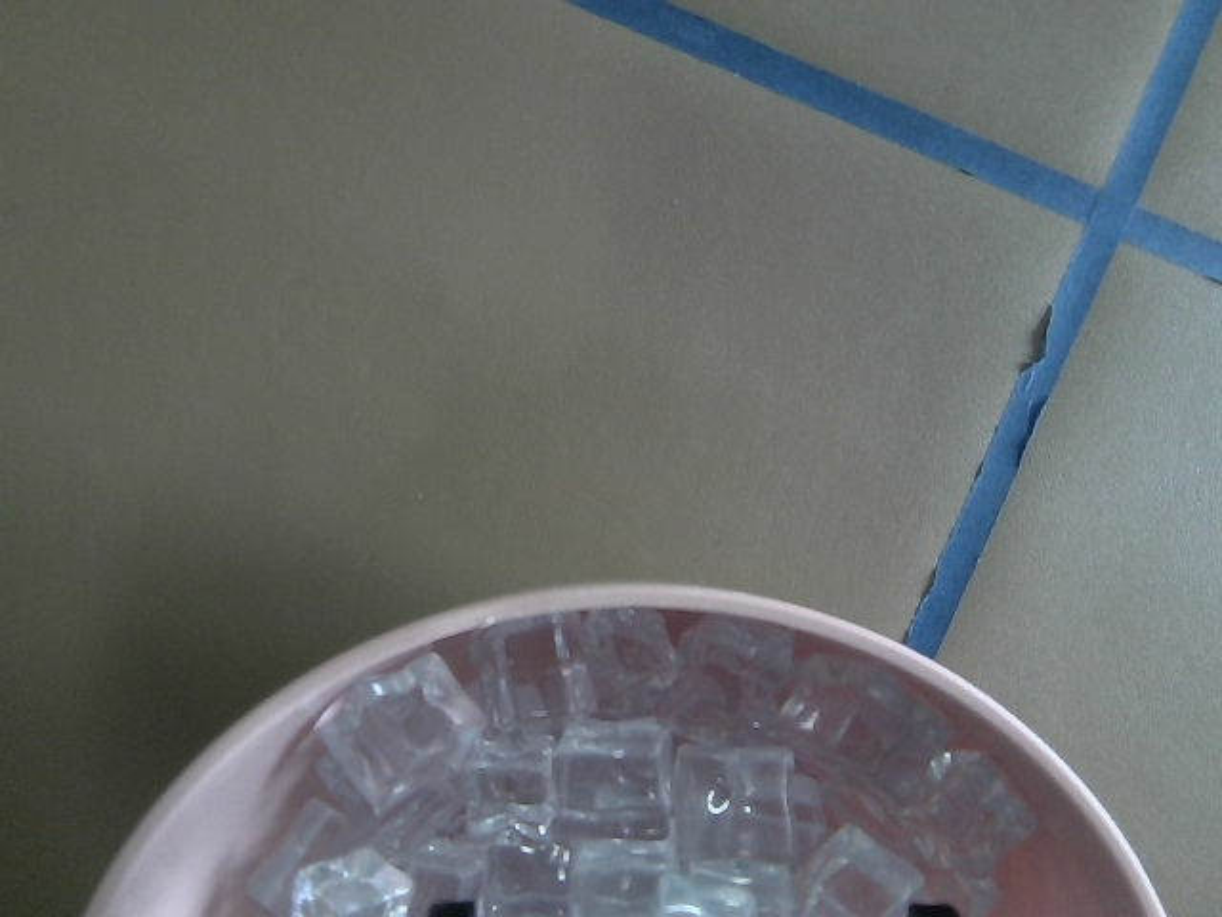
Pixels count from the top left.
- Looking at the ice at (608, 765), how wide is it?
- approx. 24 millimetres
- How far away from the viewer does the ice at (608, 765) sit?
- approx. 188 millimetres
